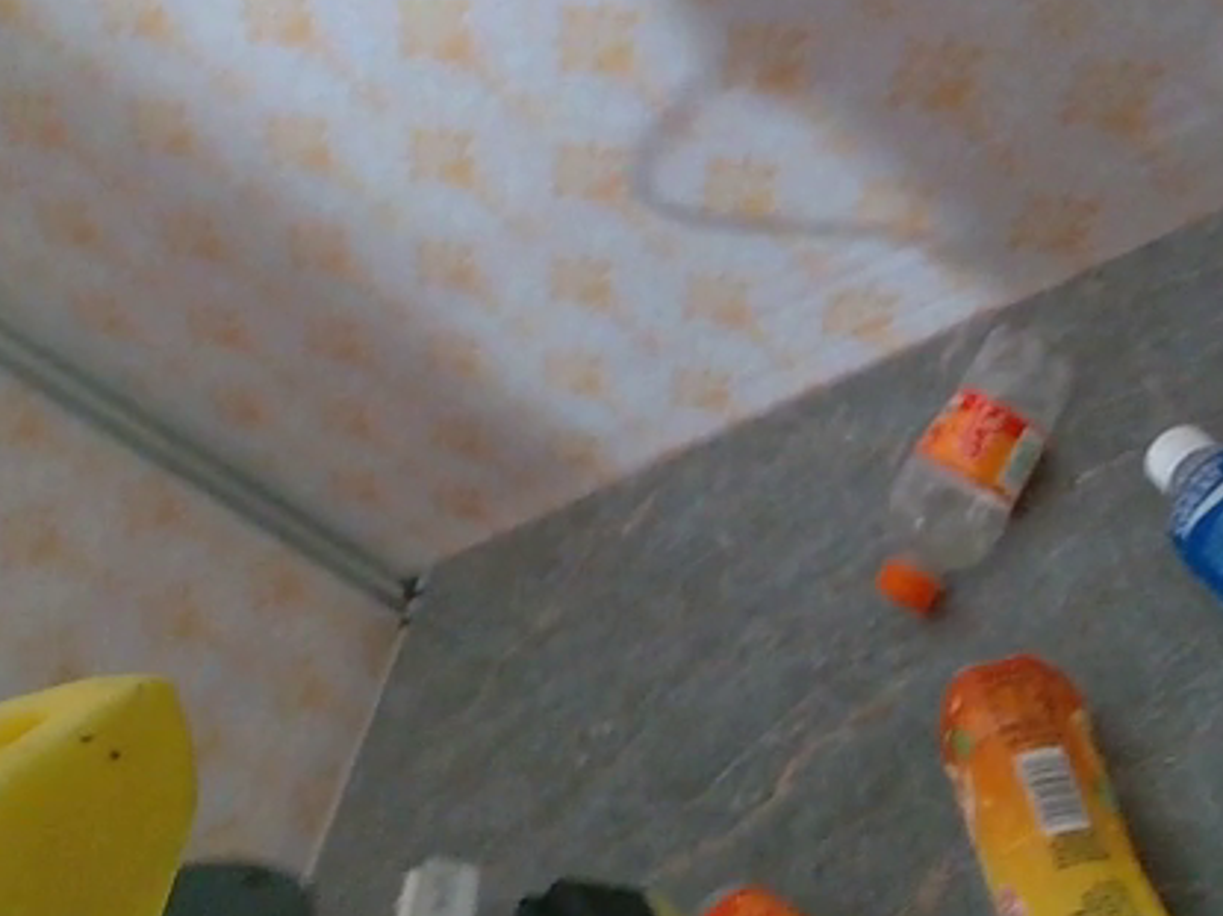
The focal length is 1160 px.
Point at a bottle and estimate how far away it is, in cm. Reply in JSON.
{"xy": [965, 475], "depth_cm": 58.5}
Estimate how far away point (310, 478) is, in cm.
99.9
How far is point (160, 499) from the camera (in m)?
0.951
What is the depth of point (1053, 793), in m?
0.431
